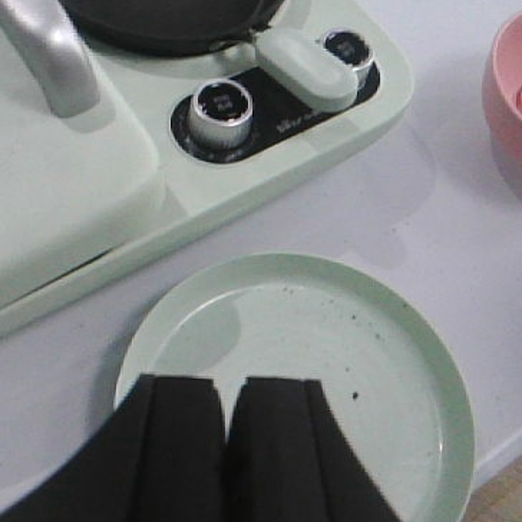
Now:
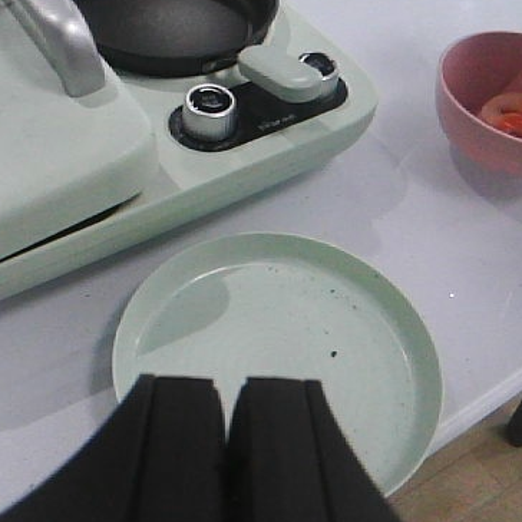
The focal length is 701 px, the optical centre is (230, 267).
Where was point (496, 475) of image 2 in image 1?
hidden
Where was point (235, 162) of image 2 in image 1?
[251, 177]
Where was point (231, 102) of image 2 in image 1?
[247, 105]
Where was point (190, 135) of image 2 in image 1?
[197, 141]
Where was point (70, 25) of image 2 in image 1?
[55, 32]
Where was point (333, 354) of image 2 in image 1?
[354, 396]
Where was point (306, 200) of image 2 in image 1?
[323, 198]
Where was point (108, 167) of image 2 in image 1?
[105, 210]
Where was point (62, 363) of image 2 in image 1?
[54, 410]
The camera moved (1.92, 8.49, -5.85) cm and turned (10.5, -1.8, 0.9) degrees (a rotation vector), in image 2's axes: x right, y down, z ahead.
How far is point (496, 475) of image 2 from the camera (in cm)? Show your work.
In image 1: hidden, so can't triangulate
Estimated depth ≈ 125.2 cm
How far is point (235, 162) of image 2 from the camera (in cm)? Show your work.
In image 1: (251, 177)
Lens distortion: small
Corrected for the turn = (251, 177) rotated by (-10.5, 1.8, -0.9) degrees = (273, 305)
Shift in y = 305 − 162 = 143 px
Pixels from centre = 305 − 267 = 38 px
Depth = (focal length × move down − pixels from centre × move ahead) / shift = (701 × 8.49 − 38 × (-5.85)) / 143 = (5951.49 − (-222.3)) / 143 = 6173.79 / 143 = 43.2 cm
